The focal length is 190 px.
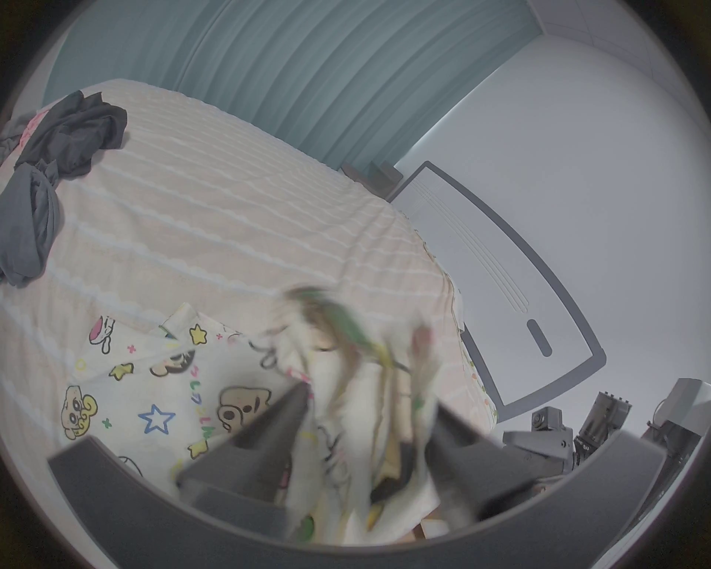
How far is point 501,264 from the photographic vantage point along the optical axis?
706 mm

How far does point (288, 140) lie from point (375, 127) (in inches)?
25.72

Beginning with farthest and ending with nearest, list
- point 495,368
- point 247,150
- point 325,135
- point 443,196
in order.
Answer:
point 325,135, point 443,196, point 495,368, point 247,150

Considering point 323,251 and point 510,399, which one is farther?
point 510,399

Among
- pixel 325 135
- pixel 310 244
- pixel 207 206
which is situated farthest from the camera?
pixel 325 135

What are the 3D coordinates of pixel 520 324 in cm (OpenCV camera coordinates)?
(64.3, 15.3, 59.5)

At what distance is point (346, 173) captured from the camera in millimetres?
1333

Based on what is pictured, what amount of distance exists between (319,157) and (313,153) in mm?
62

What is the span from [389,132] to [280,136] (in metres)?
0.82

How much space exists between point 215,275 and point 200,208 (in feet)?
0.51

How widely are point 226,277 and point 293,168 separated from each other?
2.040 feet

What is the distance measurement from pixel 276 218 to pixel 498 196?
1013 mm

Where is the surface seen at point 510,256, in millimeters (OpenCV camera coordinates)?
(668, -122, 683)

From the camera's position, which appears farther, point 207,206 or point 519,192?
point 519,192

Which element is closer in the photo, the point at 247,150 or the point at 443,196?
the point at 247,150

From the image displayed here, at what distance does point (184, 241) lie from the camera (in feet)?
0.72

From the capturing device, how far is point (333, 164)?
1.40m

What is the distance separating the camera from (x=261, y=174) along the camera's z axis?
483 millimetres

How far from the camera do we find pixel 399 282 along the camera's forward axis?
53.5cm

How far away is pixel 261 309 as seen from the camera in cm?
25.1

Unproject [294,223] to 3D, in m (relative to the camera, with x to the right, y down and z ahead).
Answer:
(-0.143, -0.146, 0.436)

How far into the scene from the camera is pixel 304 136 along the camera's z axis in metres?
1.13

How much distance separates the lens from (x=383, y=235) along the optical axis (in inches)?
25.81
